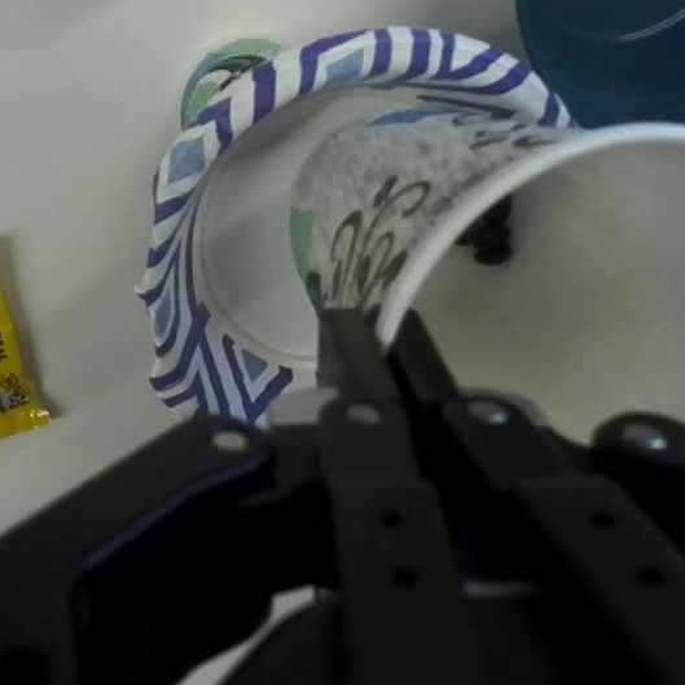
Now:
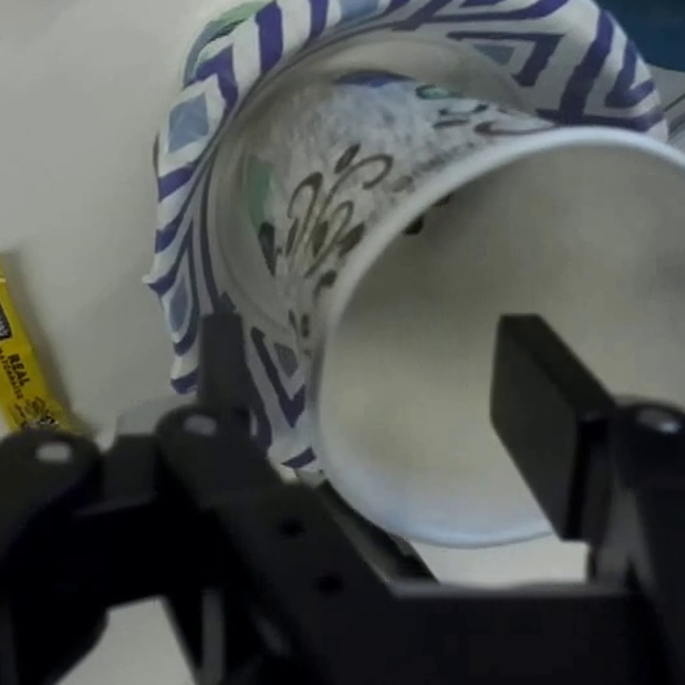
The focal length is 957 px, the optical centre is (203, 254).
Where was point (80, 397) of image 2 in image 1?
[50, 377]
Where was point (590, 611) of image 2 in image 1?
on the gripper
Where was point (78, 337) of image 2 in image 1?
[56, 322]
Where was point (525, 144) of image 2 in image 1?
moved
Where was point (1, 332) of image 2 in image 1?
out of view
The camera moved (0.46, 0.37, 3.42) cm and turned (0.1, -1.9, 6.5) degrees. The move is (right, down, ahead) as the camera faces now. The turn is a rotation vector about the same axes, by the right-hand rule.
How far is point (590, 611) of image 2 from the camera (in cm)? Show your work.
In image 1: it moves with the camera, so can't triangulate
Depth ≈ 9.4 cm
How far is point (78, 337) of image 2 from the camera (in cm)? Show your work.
In image 1: (56, 322)
Lens distortion: small
Without the rotation = (56, 322) rotated by (-0.1, 1.9, -6.5) degrees = (97, 338)
Parallax in x = 97 - 78 = 19 px
Pixels from centre = 97 - 203 = -106 px
Depth = (focal length · move right - pixels from centre · move ahead) / parallax = (957 · 0.46 - (-106) · 3.42) / 19 = (440.22 - (-362.52)) / 19 = 802.74 / 19 = 42.2 cm
